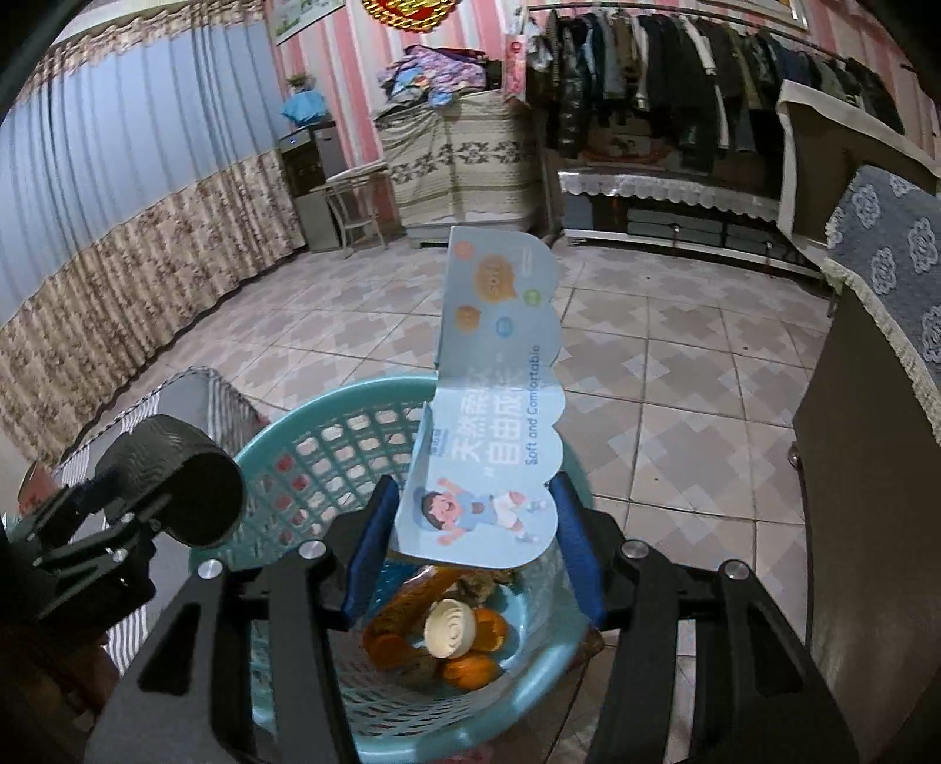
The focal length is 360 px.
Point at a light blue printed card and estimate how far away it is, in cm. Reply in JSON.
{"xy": [478, 505], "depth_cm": 11.0}
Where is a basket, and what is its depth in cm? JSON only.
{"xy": [354, 436], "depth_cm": 27.6}
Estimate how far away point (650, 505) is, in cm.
65.7
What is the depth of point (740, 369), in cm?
88.8
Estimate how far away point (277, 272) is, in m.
2.404
